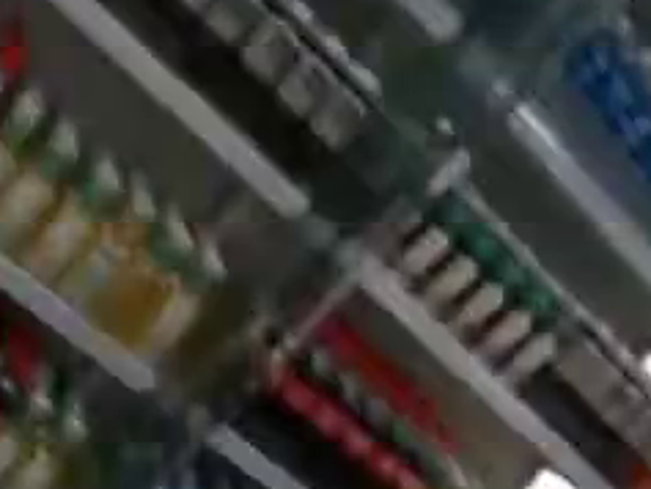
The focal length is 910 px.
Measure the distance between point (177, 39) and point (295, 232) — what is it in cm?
32.9

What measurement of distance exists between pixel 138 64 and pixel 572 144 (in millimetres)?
745

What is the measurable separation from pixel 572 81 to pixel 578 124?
0.242ft

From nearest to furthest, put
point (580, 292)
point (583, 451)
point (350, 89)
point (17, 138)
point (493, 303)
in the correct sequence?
point (17, 138), point (350, 89), point (493, 303), point (583, 451), point (580, 292)

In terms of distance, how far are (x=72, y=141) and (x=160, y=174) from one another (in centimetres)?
36.6

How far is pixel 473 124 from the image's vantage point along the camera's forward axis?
4.303ft

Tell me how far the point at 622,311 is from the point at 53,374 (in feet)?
3.85

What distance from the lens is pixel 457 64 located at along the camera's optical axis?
4.597 feet

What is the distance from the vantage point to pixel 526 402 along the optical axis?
5.605 ft

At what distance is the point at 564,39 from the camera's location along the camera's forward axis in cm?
131.8

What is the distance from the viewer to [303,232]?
1369mm

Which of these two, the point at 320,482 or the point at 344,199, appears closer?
the point at 344,199

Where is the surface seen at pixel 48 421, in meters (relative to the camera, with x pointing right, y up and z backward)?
(-0.439, -0.279, -1.373)

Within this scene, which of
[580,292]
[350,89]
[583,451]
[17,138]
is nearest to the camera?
[17,138]

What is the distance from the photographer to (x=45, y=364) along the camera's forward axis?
56.36 inches

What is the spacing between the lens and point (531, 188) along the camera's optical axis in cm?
179.0

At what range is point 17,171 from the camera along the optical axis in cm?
125.7

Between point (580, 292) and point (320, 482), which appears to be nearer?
point (320, 482)

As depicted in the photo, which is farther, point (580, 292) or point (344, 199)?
point (580, 292)

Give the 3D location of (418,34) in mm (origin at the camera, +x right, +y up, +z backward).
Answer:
(136, 323, -1505)

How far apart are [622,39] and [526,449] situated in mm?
926

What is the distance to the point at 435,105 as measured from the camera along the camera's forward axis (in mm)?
1360

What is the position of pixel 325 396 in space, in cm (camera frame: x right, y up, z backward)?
(-0.4, -25.5, -151.9)
